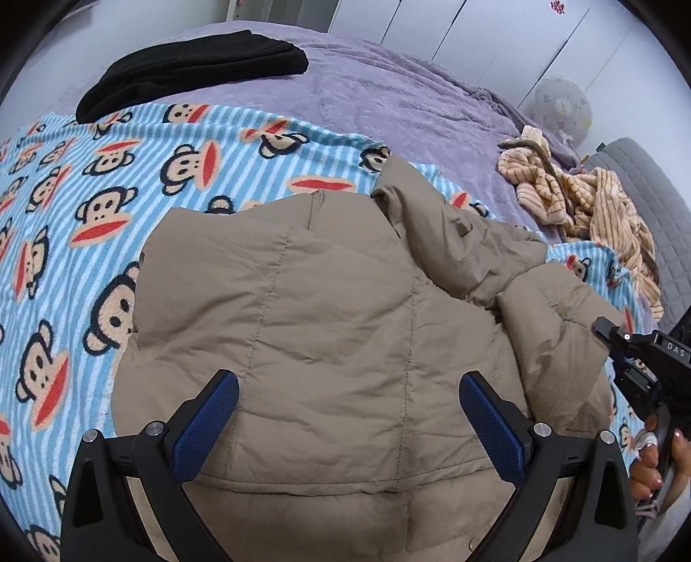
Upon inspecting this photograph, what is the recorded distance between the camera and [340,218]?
0.673ft

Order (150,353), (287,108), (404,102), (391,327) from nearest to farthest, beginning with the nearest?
(150,353) → (391,327) → (287,108) → (404,102)

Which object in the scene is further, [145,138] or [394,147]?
[394,147]

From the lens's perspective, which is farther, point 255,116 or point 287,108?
point 287,108

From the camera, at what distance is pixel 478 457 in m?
0.165

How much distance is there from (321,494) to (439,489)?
3.45 inches

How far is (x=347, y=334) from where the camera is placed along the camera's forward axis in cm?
16.3

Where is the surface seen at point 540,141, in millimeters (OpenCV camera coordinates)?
(506, -406, 474)

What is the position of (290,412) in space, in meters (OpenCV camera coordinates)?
(-0.031, 0.063, 0.132)

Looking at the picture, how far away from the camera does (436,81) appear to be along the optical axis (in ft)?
2.259

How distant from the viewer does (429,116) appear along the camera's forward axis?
497 mm

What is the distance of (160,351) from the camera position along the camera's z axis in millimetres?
128

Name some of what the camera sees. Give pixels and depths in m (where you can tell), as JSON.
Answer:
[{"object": "purple bedspread", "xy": [367, 100], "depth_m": 0.422}, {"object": "monkey-print blanket", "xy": [87, 208]}, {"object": "tan puffer jacket", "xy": [346, 329], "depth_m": 0.163}]

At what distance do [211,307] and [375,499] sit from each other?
0.156m

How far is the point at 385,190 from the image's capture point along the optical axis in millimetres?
230

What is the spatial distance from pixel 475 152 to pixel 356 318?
0.554 m

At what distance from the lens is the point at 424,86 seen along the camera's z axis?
2.028 feet

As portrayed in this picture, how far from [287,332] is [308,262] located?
0.047 m
